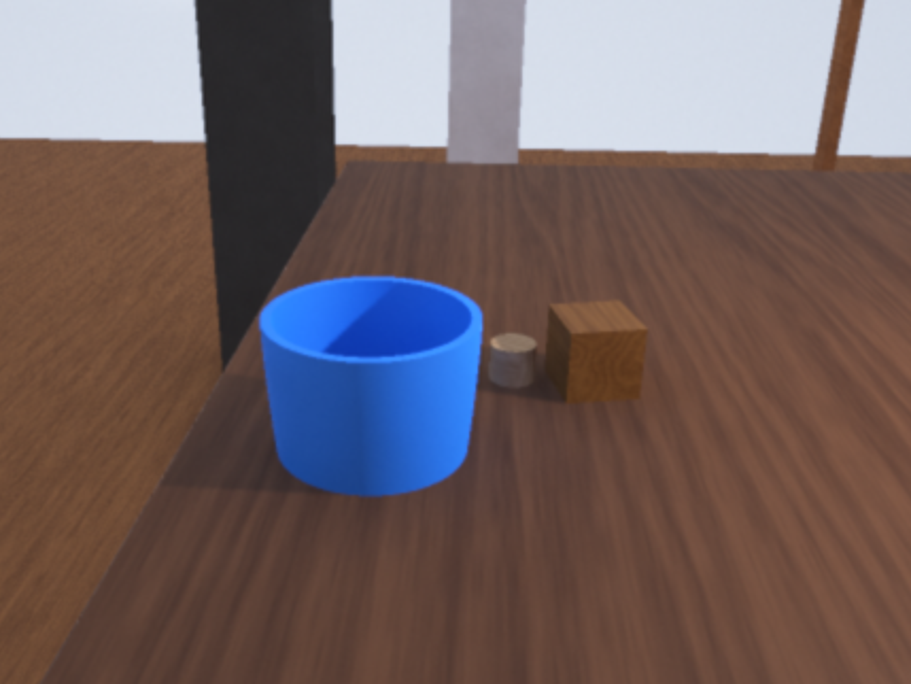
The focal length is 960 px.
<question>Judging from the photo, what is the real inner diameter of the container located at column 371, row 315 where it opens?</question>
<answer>approximately 0.098 m</answer>
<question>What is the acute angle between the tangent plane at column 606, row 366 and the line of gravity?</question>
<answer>approximately 0 degrees</answer>
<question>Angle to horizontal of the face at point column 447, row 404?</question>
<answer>approximately 86 degrees</answer>
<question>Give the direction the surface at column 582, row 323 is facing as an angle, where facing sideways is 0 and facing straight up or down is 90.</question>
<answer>approximately 88 degrees</answer>
